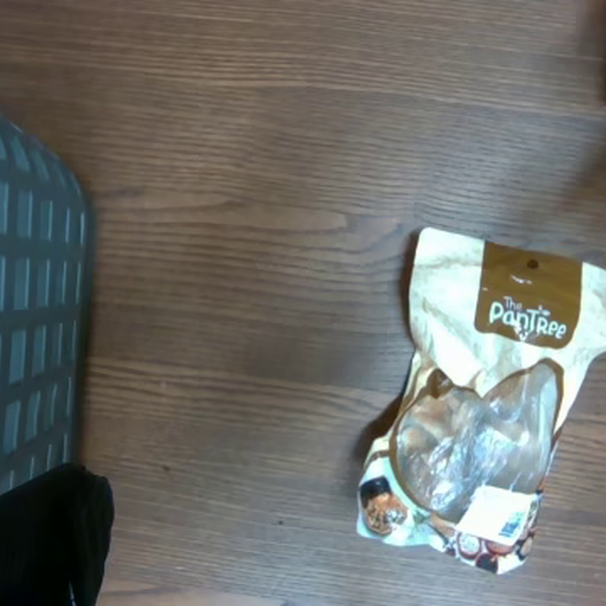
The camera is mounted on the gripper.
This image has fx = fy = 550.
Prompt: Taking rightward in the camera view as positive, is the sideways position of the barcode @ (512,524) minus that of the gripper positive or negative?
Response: Positive.

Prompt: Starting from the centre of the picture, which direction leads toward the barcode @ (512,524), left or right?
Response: Right.

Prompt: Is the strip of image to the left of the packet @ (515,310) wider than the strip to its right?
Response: Yes.

